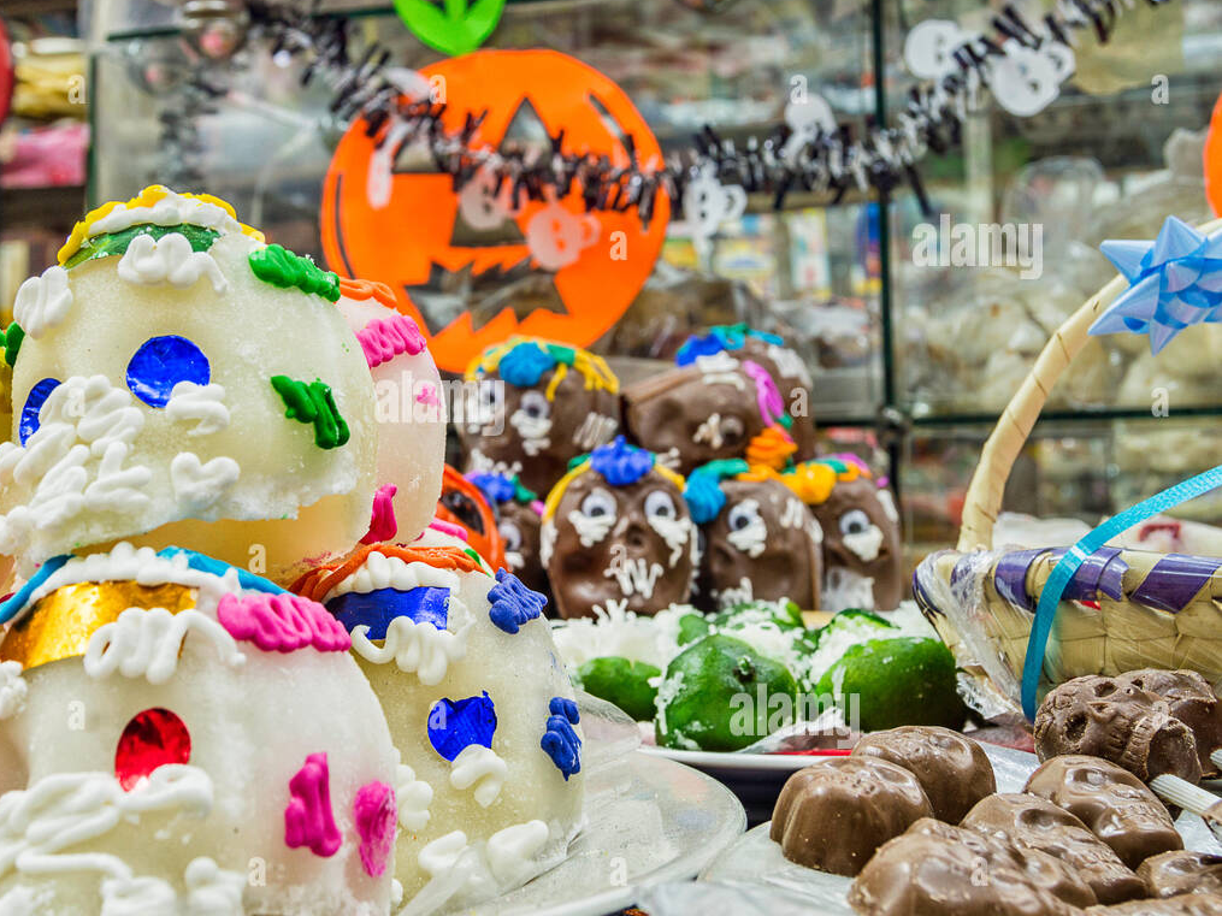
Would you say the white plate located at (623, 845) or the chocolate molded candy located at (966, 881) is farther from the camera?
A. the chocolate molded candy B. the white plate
B
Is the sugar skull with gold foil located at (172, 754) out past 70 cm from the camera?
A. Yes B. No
B
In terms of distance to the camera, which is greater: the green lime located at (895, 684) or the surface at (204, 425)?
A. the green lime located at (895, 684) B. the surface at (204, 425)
A
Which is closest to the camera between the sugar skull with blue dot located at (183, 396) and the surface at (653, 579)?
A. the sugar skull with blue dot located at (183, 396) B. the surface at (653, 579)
A
